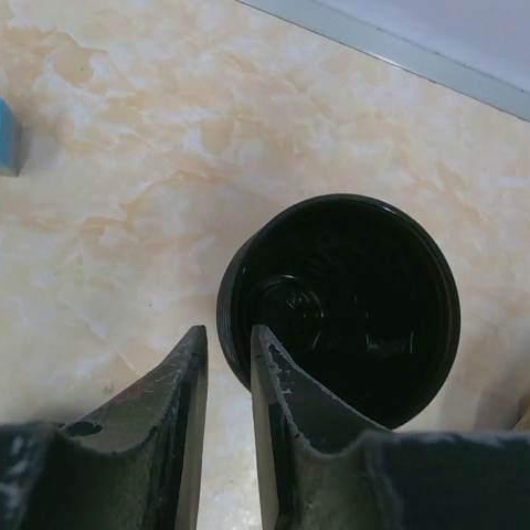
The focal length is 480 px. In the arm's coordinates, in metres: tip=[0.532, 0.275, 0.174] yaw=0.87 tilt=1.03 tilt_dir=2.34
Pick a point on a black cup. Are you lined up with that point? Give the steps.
Black cup: at (337, 276)
Spot straight below the gripper: (192, 338)
Gap right in the picture ≈ 0.068 m
Gap up in the picture ≈ 0.031 m
Picture right, in the arm's axes = (cos(yaw), sin(yaw)) = (cos(0.87), sin(0.87)) = (0.645, 0.764)
Picture up, in the arm's axes = (-sin(yaw), cos(yaw)) = (-0.764, 0.645)
Move = gap right · picture right + gap up · picture up = 0.068 · (0.645, 0.764) + 0.031 · (-0.764, 0.645) = (0.020, 0.072) m
New position = tip + move = (0.532, 0.275) + (0.020, 0.072) = (0.552, 0.347) m
Distance to move = √(0.020² + 0.072²) = 0.075 m
Lined up (within 0.02 m)? 0.075 ≥ 0.02, so no
